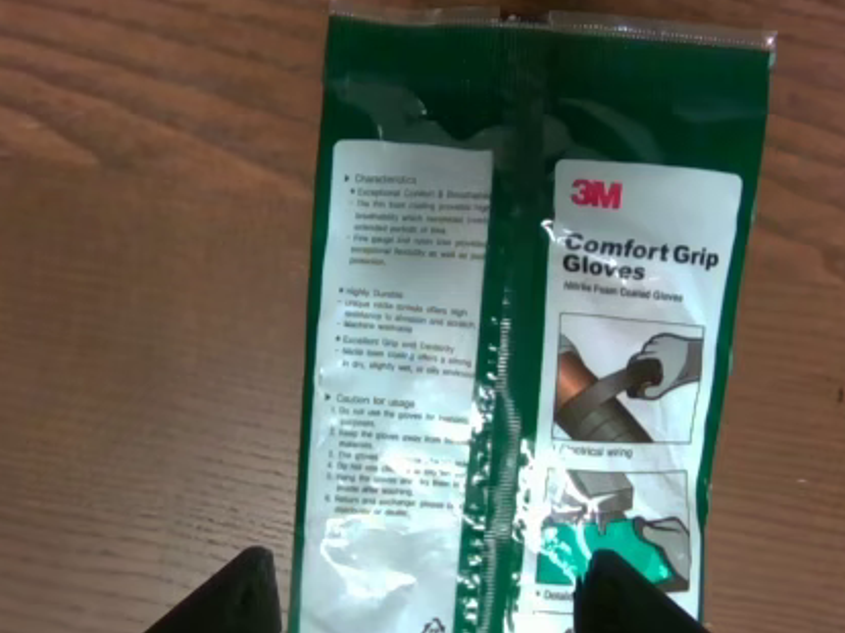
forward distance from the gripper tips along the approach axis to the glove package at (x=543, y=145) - 14cm
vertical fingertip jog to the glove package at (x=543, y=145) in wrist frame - up by 4cm
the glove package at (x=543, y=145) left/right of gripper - right
